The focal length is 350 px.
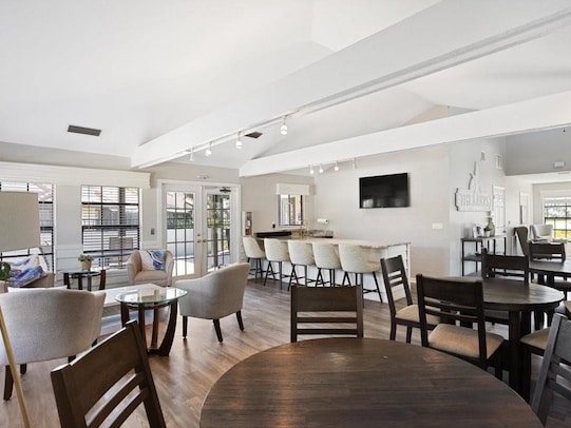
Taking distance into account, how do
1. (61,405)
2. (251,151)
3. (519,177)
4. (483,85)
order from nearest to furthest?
(61,405) < (483,85) < (251,151) < (519,177)

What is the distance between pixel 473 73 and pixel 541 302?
2752 mm

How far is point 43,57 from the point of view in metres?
3.18

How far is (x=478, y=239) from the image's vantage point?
658cm

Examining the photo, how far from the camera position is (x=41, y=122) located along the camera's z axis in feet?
16.2

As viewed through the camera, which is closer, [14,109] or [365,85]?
[365,85]

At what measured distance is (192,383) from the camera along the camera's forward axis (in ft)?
9.40

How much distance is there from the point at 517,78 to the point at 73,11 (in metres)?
4.23

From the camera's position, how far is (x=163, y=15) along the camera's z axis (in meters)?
2.91

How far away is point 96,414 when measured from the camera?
1048 mm

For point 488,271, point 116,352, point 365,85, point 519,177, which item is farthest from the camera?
point 519,177

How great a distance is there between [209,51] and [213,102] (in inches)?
51.1

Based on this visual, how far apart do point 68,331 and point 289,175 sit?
640 cm

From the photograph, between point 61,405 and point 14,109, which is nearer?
point 61,405

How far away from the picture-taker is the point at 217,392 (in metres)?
1.23

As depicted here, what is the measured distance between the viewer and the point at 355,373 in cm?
136

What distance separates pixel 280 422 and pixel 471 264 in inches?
283

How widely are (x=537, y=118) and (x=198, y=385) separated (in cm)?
423

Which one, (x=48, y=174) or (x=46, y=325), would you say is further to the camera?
(x=48, y=174)

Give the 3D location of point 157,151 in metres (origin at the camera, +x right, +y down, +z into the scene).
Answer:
(-1.94, -0.96, 5.43)

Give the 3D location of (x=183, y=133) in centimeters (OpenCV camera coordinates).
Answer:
(-138, -109, 480)

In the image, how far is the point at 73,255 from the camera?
570 cm

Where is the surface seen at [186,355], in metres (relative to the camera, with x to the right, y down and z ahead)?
(-0.96, 1.39, 3.44)
